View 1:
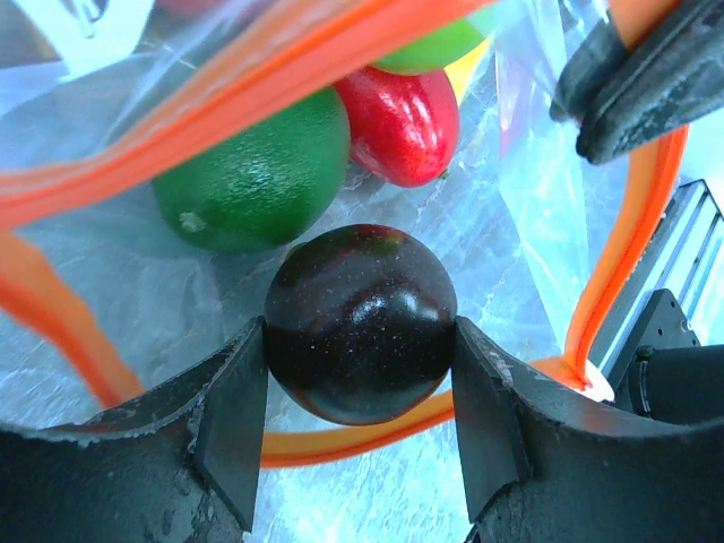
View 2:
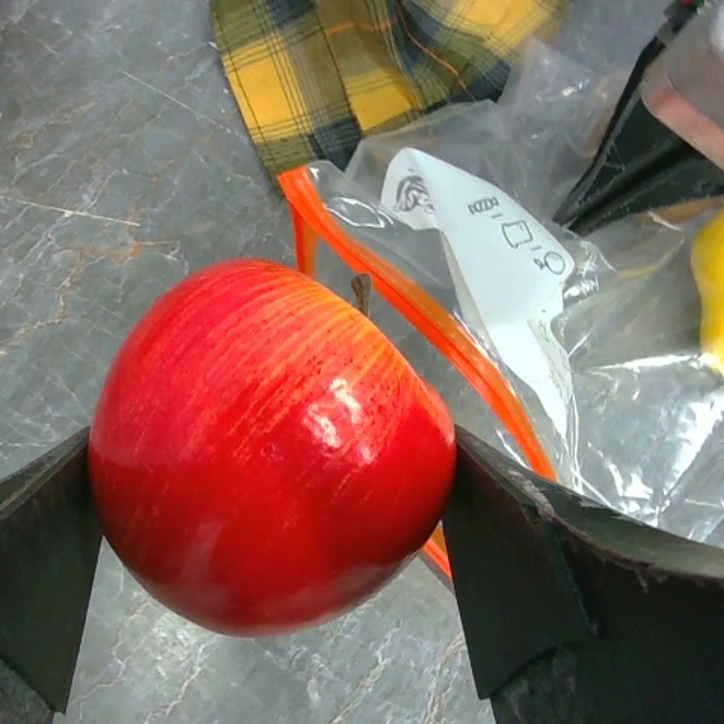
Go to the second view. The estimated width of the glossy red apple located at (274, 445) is 0.072m.
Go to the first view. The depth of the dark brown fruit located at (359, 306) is 0.124m.
